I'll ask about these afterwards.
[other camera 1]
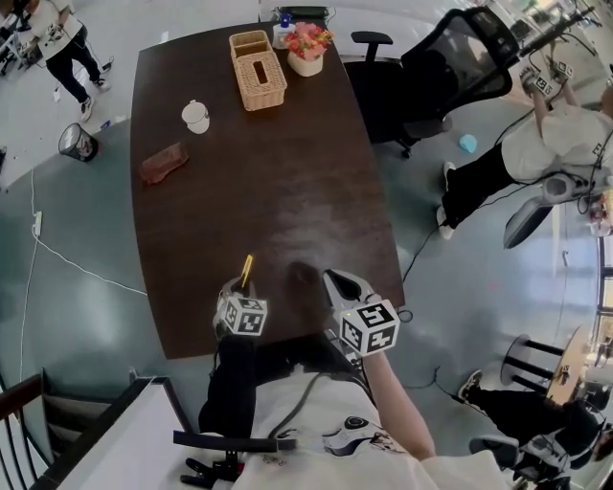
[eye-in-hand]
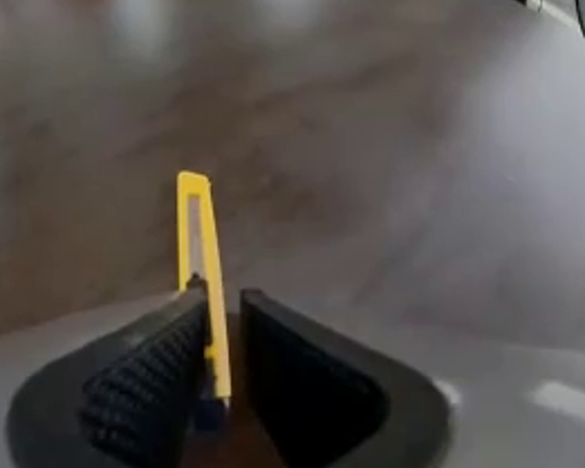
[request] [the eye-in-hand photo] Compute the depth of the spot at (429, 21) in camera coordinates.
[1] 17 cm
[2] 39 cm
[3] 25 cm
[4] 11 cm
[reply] [3]
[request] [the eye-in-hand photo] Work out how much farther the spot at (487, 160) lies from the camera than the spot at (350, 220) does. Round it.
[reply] 3 cm
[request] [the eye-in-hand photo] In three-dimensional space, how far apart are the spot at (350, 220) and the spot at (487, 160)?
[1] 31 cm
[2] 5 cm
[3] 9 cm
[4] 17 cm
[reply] [3]
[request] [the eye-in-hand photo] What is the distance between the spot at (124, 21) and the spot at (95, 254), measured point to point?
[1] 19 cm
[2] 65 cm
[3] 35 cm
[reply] [1]
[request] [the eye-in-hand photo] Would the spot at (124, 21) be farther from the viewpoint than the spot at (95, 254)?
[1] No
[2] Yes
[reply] [2]
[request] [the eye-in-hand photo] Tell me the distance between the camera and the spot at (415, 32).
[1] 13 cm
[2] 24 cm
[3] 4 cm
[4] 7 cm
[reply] [2]
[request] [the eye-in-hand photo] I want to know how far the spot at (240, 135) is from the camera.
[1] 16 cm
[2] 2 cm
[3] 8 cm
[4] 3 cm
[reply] [1]
